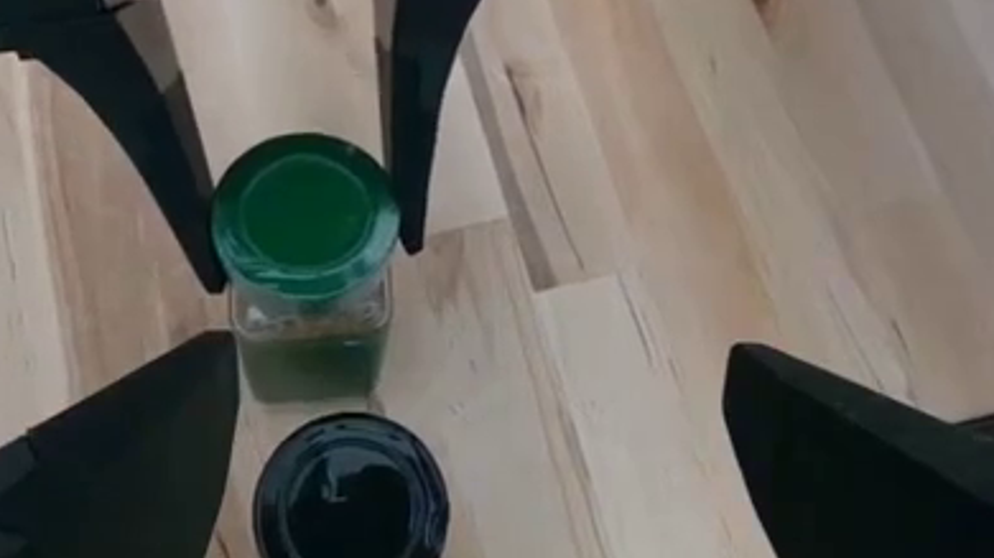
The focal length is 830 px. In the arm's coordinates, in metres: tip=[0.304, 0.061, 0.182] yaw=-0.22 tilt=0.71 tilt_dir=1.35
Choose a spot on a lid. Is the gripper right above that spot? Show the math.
Lid: pixel (350, 505)
Spot straight below the gripper: (438, 472)
Error right in the picture ≈ -0.023 m
Error up in the picture ≈ -0.014 m
Picture right, in the arm's axes = (cos(yaw), sin(yaw)) = (cos(-0.22), sin(-0.22)) = (0.976, -0.218)
Picture up, in the arm's axes = (-sin(yaw), cos(yaw)) = (0.218, 0.976)
Move = error right × picture right + error up × picture up = -0.023 × (0.976, -0.218) + (-0.014) × (0.218, 0.976) = (-0.025, -0.009) m
Goal = tip + move = (0.304, 0.061) + (-0.025, -0.009) = (0.279, 0.052) m
Length of the move = √((-0.025)² + (-0.009)²) = 0.027 m
Lined up (within 0.02 m)? 0.027 ≥ 0.02, so no
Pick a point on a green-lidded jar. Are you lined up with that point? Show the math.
Green-lidded jar: pixel (307, 212)
Spot straight below the gripper: (438, 472)
Error right in the picture ≈ -0.035 m
Error up in the picture ≈ 0.052 m
Picture right, in the arm's axes = (cos(yaw), sin(yaw)) = (cos(-0.22), sin(-0.22)) = (0.976, -0.218)
Picture up, in the arm's axes = (-sin(yaw), cos(yaw)) = (0.218, 0.976)
Move = error right × picture right + error up × picture up = -0.035 × (0.976, -0.218) + 0.052 × (0.218, 0.976) = (-0.023, 0.058) m
Goal = tip + move = (0.304, 0.061) + (-0.023, 0.058) = (0.281, 0.119) m
Length of the move = √((-0.023)² + 0.058²) = 0.062 m
Lined up (within 0.02 m)? 0.062 ≥ 0.02, so no
